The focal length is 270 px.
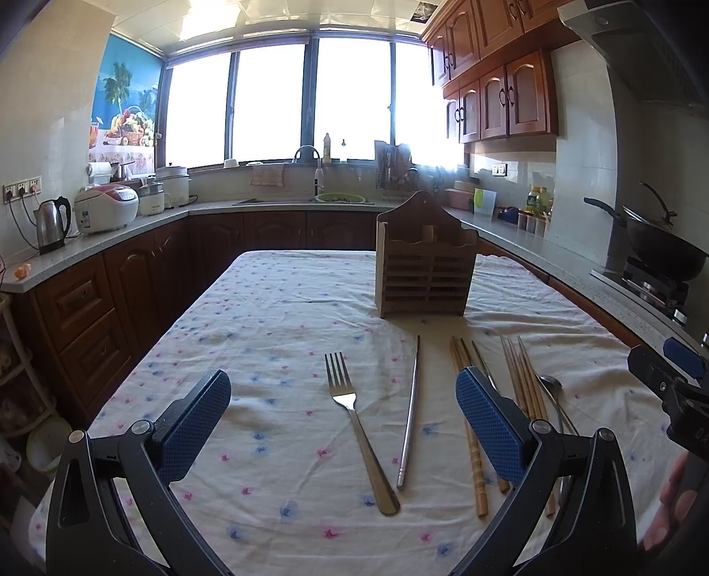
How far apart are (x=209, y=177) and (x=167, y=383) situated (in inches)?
78.79

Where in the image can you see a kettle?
(51, 222)

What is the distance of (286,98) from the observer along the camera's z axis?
1.739 m

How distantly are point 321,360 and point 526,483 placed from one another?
0.270 m

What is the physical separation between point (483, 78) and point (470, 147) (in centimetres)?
80.3

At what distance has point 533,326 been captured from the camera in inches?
14.23

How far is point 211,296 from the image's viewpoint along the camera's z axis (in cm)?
44.4

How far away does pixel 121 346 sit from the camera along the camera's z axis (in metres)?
0.825

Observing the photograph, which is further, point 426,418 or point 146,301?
point 146,301

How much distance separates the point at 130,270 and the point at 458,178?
213.7 cm

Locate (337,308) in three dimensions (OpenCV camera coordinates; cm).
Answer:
(-0.6, 2.6, 41.9)

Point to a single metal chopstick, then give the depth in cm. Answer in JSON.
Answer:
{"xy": [411, 409], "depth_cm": 23.0}

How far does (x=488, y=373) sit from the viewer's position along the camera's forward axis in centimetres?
27.1

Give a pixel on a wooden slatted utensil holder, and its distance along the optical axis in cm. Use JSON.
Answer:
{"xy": [424, 262], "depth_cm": 36.8}

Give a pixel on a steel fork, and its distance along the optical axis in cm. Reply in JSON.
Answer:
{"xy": [355, 421], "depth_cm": 21.9}

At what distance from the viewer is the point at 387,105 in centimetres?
177.5

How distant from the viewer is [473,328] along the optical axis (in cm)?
36.7

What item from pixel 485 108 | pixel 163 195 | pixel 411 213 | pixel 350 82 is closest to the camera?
pixel 411 213

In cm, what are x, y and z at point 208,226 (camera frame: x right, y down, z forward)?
(-75.2, -36.6, 139.0)

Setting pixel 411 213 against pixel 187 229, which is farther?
pixel 187 229

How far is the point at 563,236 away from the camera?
30.81 inches

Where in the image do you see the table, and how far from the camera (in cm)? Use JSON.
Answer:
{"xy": [275, 310], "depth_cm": 40.2}
